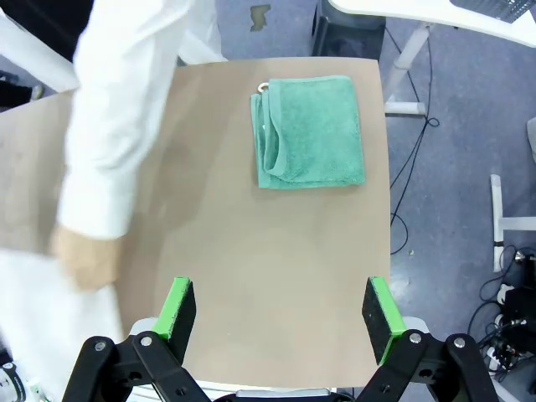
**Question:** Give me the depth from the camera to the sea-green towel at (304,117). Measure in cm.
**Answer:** Approx. 47.7 cm

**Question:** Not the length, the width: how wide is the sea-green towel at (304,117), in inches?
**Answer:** Approx. 6.8 in

